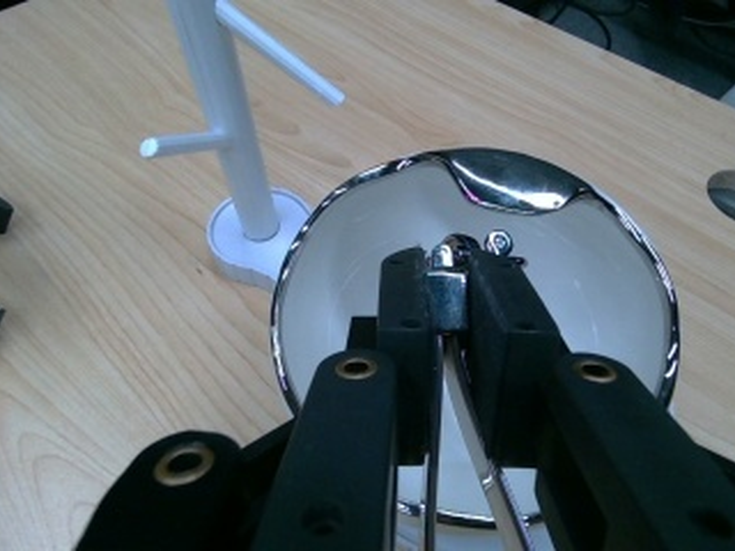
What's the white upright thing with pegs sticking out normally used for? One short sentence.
It's normally used for hanging things like mugs on its pegs.
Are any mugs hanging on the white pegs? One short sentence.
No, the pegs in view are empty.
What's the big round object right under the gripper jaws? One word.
Bowl
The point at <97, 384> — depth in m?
0.248 metres.
